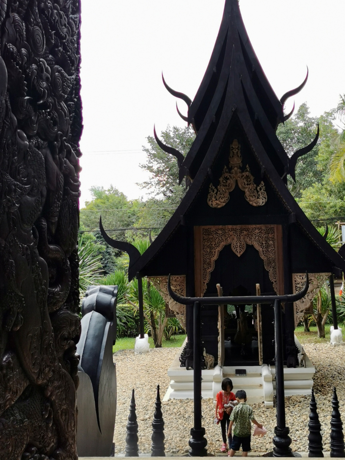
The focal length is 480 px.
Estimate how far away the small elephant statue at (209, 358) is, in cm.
802.3
